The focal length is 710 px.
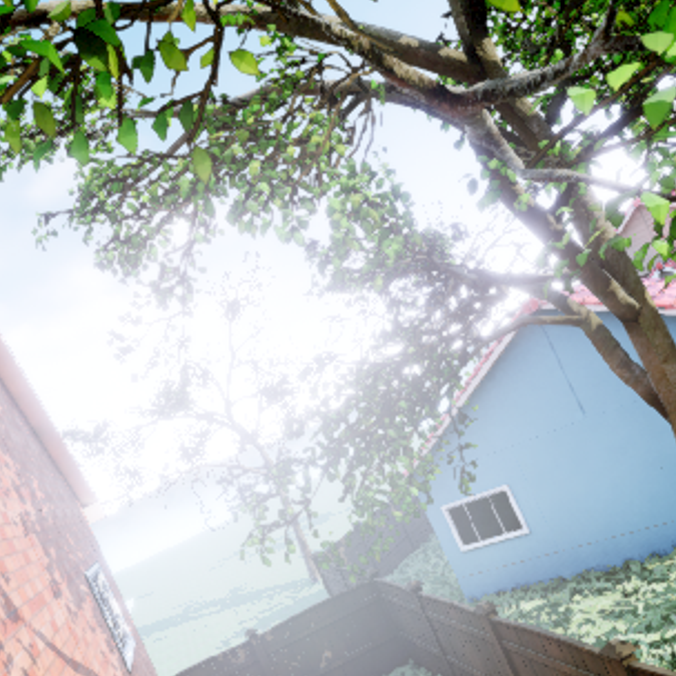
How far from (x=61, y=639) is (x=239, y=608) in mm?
30393

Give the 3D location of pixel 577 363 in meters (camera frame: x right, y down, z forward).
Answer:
(5.72, 0.78, 18.40)

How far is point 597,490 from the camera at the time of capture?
1843 centimetres

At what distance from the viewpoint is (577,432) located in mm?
18520

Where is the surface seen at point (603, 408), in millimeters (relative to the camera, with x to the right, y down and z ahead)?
(6340, 1850, 18225)

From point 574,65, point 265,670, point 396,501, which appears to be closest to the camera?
point 574,65

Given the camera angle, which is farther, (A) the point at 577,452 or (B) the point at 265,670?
(A) the point at 577,452

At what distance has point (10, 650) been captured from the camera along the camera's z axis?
394cm

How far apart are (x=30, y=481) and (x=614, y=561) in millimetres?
15535

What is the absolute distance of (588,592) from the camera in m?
17.2

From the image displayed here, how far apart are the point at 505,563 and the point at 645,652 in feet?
21.4

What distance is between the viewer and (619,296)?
9150 mm

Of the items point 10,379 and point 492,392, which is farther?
point 492,392

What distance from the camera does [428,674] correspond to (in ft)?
52.2

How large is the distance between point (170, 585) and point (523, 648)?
5046 cm

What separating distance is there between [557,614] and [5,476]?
1455 centimetres

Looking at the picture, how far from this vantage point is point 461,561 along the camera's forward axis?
20.1 metres

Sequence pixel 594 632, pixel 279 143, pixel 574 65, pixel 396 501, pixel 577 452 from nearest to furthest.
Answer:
pixel 574 65 < pixel 279 143 < pixel 396 501 < pixel 594 632 < pixel 577 452

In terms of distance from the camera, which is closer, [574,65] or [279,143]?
[574,65]

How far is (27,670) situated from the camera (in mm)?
4108

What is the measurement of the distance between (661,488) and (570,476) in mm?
2008

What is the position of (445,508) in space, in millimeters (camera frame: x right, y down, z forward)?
(2989, 4895, 20159)

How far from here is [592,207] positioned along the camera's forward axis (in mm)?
5242
